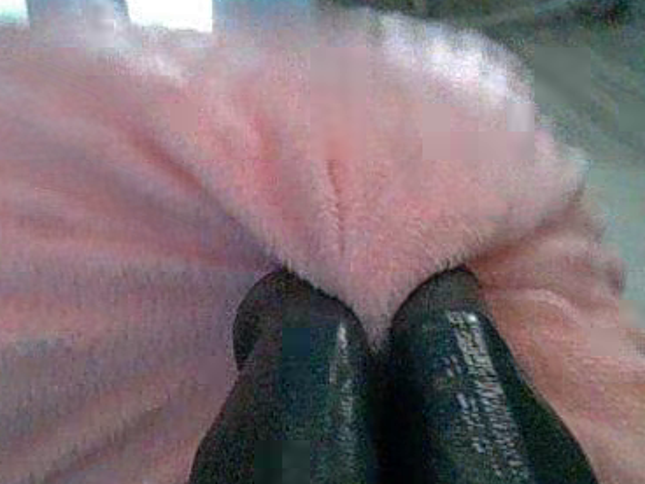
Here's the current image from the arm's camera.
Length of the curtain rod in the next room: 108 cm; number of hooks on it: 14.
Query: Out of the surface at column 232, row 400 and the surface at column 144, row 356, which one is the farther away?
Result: The surface at column 144, row 356
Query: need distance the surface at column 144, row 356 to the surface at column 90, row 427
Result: 12 millimetres
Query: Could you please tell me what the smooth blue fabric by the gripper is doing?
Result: The fabric is actually pink and fuzzy, and it is bunched up in folds by the gripper.
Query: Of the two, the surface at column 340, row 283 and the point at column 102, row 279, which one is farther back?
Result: The point at column 102, row 279
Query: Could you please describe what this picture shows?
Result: Two dark, shiny gripper fingers are pressed against a soft, fuzzy pink fabric that is gathered into folds between them.
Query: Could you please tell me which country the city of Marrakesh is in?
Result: Marrakesh is in Morocco.
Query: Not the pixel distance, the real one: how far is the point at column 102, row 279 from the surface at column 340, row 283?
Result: 40 millimetres
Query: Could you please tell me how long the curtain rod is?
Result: The curtain rod is 108 cm long.
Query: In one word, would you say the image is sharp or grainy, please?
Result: Grainy
